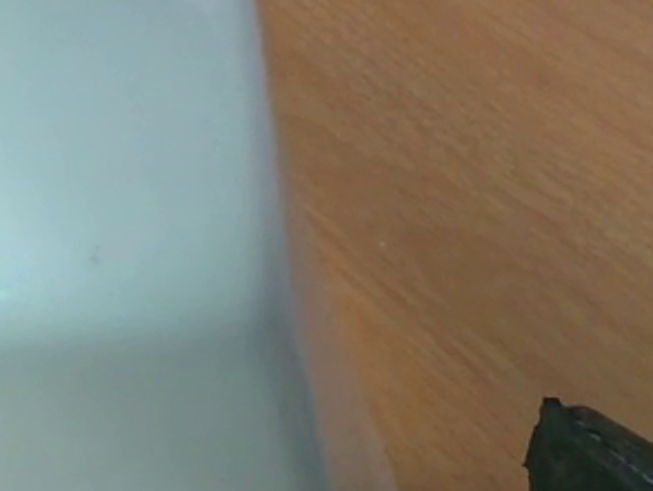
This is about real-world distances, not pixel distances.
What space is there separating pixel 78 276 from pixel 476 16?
33.1cm

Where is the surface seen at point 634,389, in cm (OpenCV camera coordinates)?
(8.3, 3.9, 26.5)

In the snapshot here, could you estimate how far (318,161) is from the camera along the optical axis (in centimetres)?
29.9

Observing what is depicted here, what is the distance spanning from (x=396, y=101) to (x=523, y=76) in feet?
0.163

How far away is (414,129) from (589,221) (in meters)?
0.063

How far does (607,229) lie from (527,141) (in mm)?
41

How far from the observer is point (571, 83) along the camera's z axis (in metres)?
0.333

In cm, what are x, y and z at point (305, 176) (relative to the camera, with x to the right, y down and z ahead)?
(-0.8, -2.3, 29.5)

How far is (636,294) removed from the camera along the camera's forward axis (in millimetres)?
283

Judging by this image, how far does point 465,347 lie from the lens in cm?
26.6

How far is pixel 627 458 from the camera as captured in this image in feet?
0.280

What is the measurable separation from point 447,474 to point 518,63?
0.533 ft

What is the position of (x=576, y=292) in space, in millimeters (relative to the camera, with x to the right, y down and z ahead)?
(73, 13, 281)

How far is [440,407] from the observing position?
0.254 meters

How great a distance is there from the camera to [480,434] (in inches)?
9.89

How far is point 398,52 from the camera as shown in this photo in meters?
0.333

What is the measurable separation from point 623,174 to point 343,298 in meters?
0.109

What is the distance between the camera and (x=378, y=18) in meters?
0.343
